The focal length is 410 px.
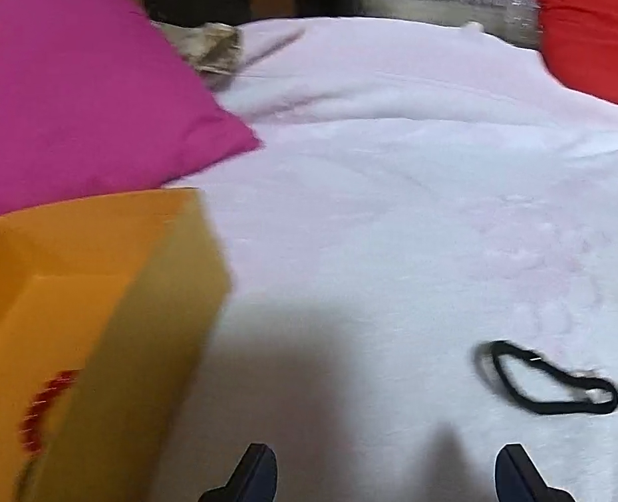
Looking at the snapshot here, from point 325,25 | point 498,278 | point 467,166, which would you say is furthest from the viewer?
point 325,25

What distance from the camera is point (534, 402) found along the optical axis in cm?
13.9

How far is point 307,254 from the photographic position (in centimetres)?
23.1

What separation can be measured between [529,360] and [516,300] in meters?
0.038

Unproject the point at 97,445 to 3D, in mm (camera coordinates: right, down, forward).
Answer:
(-75, 59, 113)

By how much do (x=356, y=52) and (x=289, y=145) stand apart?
0.531ft

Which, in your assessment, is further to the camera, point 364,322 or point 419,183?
point 419,183

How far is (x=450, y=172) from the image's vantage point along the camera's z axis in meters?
0.295

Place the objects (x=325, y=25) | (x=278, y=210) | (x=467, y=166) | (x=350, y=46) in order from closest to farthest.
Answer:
(x=278, y=210)
(x=467, y=166)
(x=350, y=46)
(x=325, y=25)

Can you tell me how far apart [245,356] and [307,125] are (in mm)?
300

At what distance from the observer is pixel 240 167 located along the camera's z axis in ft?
1.150

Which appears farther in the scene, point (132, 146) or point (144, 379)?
point (132, 146)

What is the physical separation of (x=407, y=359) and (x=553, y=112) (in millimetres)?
379

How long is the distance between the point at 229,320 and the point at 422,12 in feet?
2.821

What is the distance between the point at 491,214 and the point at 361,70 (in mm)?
270

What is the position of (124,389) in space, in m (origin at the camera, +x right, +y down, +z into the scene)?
(-0.068, 0.045, 0.129)

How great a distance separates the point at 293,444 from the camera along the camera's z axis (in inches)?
5.66

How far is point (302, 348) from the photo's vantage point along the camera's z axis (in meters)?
0.180

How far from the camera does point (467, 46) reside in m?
0.436

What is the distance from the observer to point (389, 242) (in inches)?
9.11

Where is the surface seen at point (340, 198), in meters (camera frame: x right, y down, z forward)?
(0.020, -0.036, 0.276)

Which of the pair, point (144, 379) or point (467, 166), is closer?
point (144, 379)

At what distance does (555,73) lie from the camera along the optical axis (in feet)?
1.791
